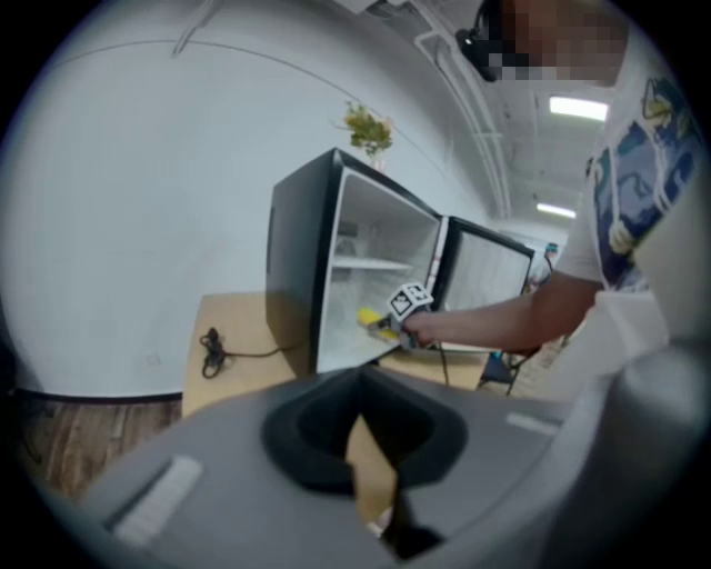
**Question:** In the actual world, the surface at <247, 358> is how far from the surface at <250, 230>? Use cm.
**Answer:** The distance of the surface at <247, 358> from the surface at <250, 230> is about 64 centimetres.

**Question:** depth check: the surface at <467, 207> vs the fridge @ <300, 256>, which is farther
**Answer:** Of the surface at <467, 207> and the fridge @ <300, 256>, the one sitting further away is the surface at <467, 207>.

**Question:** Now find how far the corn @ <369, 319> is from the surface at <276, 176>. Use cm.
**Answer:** The distance of the surface at <276, 176> from the corn @ <369, 319> is about 85 centimetres.

